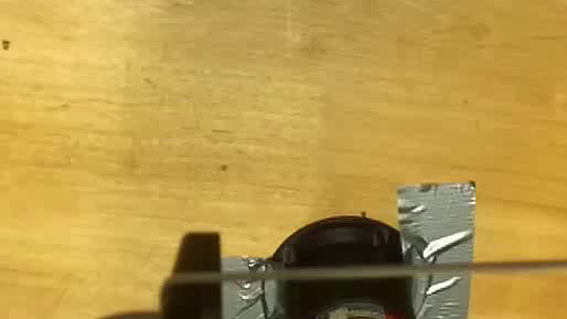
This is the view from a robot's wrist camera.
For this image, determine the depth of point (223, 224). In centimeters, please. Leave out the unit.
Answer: 51.8
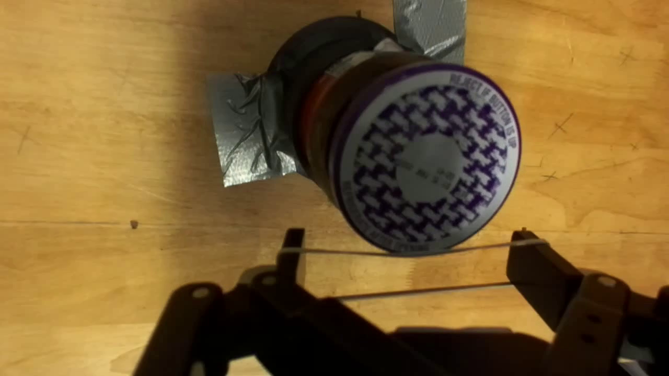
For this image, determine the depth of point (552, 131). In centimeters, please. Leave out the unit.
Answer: 29.0
